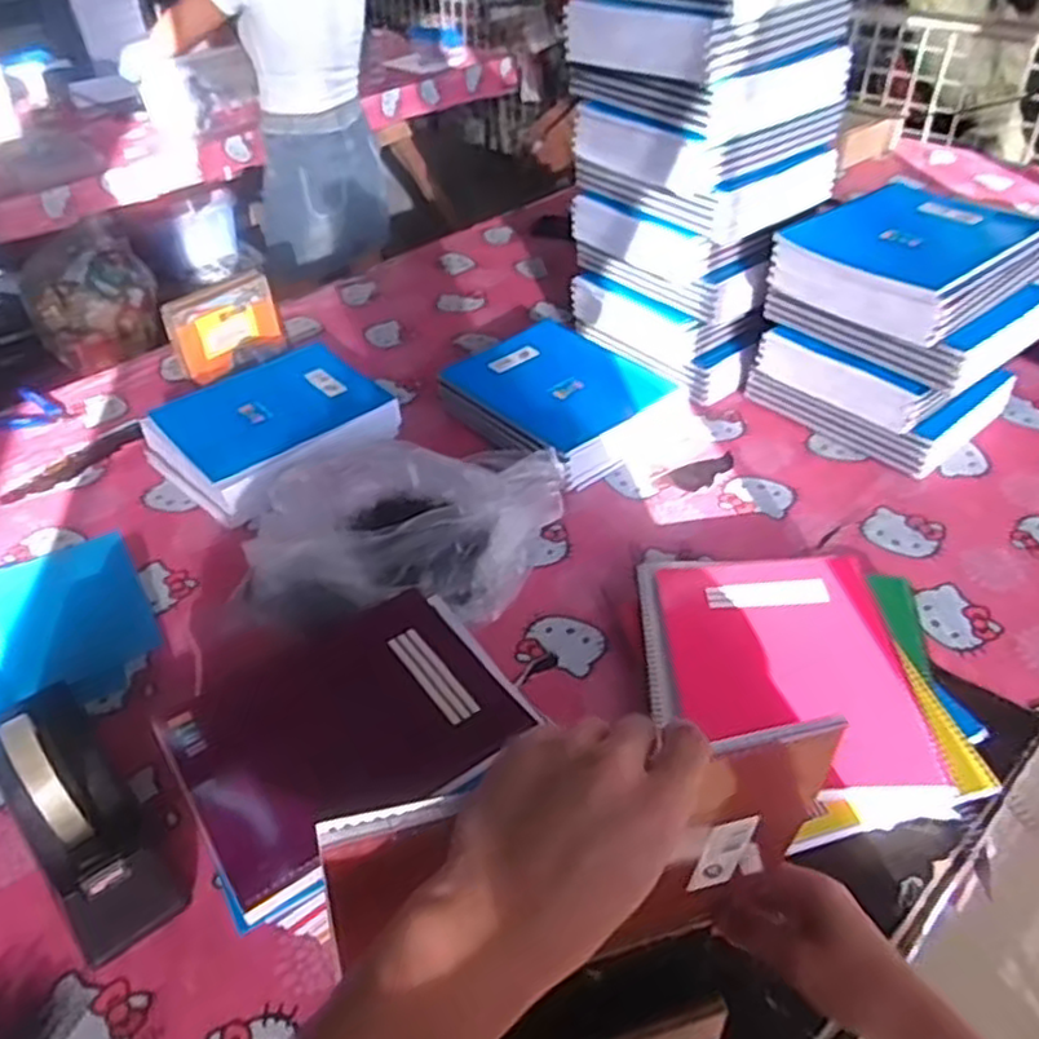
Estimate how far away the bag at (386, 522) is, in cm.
90.0
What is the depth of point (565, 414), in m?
1.08
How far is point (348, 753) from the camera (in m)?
0.69
